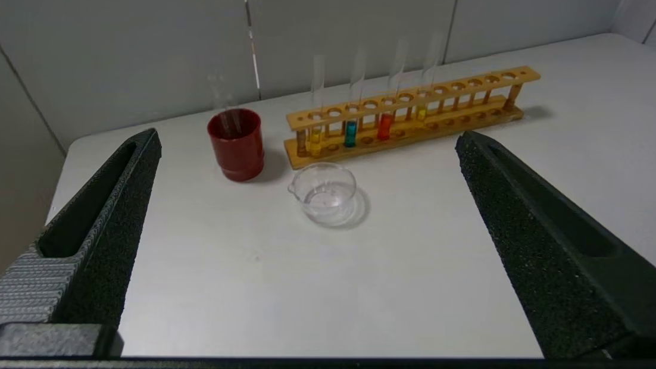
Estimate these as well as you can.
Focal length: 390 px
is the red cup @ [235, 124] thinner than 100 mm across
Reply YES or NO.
YES

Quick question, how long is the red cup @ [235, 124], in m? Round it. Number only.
0.11

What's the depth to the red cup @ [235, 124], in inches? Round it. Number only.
24

